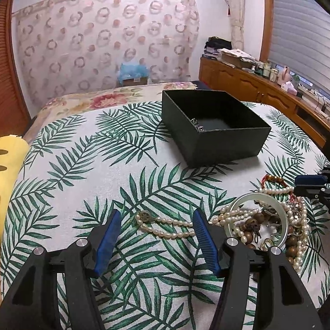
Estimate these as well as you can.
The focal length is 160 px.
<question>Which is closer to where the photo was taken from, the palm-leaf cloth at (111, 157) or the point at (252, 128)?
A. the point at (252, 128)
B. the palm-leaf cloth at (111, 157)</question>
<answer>A</answer>
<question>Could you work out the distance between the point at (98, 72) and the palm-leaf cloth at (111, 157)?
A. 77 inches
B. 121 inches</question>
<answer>A</answer>
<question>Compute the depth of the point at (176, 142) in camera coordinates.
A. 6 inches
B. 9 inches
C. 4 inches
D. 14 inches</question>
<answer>B</answer>
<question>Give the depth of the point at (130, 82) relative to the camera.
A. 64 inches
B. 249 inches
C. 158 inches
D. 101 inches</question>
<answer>A</answer>
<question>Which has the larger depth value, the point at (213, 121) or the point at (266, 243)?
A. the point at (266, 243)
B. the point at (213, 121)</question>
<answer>B</answer>
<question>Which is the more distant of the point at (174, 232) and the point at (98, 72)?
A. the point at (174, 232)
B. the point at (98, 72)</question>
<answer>B</answer>
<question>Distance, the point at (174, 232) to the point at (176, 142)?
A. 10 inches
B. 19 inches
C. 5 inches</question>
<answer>C</answer>
